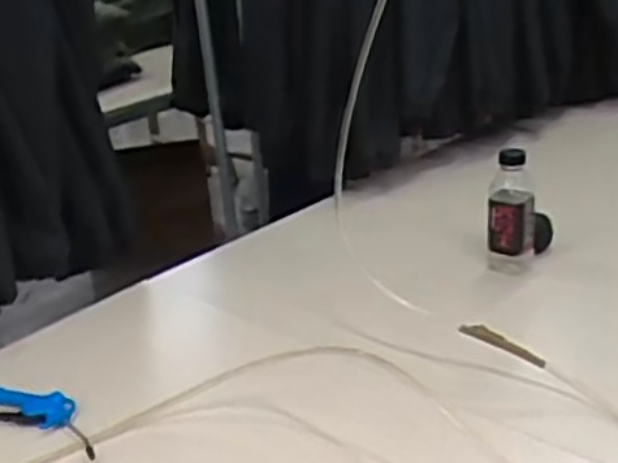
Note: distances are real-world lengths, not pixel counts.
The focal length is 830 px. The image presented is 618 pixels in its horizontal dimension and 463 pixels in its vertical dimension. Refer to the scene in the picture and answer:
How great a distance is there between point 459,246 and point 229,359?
45.1cm

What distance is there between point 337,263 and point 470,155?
0.85m

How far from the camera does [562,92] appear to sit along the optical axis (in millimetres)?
2201

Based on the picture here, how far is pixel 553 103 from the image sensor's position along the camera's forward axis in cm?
222.8

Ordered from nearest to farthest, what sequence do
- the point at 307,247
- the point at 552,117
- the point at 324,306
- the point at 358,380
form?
1. the point at 358,380
2. the point at 324,306
3. the point at 307,247
4. the point at 552,117

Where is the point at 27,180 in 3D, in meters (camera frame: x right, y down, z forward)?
(-0.425, -0.078, 1.234)

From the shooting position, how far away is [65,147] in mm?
1277

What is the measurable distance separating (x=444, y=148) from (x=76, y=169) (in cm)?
103.6

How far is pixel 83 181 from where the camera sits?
52.11 inches

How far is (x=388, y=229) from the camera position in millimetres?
1441

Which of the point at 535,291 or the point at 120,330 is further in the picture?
the point at 535,291

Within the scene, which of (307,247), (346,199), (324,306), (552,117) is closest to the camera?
(324,306)

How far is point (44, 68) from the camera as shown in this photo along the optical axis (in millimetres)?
1217

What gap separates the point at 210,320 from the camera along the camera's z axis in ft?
4.10

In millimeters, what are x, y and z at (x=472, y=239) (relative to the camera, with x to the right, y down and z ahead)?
(278, 15, 1438)

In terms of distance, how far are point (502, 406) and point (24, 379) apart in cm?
72.6

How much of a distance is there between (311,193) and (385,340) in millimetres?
698

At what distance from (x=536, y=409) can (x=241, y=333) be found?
0.43 metres

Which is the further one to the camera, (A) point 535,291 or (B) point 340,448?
(A) point 535,291

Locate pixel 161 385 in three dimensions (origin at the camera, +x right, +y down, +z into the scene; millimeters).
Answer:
(-234, 246, 1305)

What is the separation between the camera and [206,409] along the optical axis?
101.8cm

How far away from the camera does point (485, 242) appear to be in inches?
55.45

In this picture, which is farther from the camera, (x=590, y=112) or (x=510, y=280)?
(x=590, y=112)
